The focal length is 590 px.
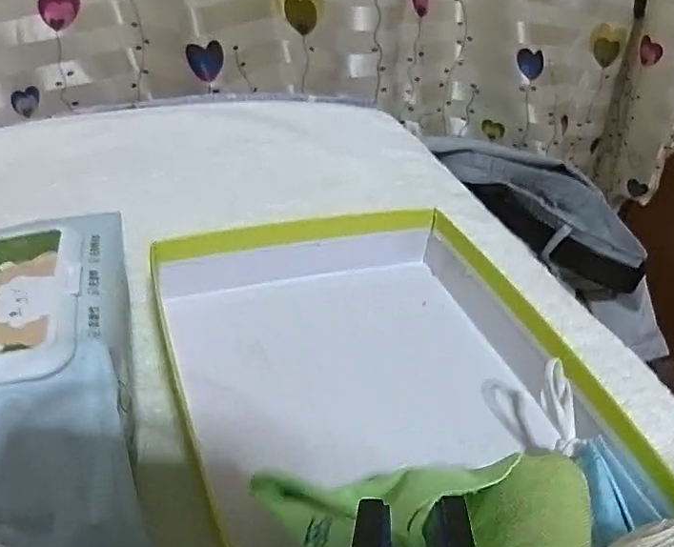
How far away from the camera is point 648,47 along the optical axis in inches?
30.24

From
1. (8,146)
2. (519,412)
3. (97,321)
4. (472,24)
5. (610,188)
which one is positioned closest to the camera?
(97,321)

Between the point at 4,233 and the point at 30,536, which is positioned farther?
the point at 4,233

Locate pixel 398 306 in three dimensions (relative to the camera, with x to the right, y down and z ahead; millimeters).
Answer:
(31, 16, 293)

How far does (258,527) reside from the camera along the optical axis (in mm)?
187

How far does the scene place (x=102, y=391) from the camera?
0.16 m

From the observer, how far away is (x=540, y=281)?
33.1 centimetres

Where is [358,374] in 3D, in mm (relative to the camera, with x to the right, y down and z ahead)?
(9, 44, 251)

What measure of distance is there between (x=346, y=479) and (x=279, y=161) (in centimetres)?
26.3

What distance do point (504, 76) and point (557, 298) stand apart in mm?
575

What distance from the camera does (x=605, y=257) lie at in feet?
1.96

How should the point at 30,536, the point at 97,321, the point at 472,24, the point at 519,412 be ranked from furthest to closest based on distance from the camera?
the point at 472,24, the point at 519,412, the point at 97,321, the point at 30,536

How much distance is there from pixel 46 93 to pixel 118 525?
59.4 centimetres

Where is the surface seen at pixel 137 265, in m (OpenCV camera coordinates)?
(-0.105, -0.007, 0.298)

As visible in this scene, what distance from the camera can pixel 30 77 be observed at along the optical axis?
0.57 m

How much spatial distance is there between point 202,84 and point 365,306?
0.43 metres

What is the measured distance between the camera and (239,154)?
41.7 centimetres

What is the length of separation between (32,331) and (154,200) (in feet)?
0.68

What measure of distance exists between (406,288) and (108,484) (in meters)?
0.19

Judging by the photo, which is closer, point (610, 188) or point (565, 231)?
point (565, 231)

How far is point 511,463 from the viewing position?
150mm

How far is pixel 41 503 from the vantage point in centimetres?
13.7

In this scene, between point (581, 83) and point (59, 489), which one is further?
point (581, 83)
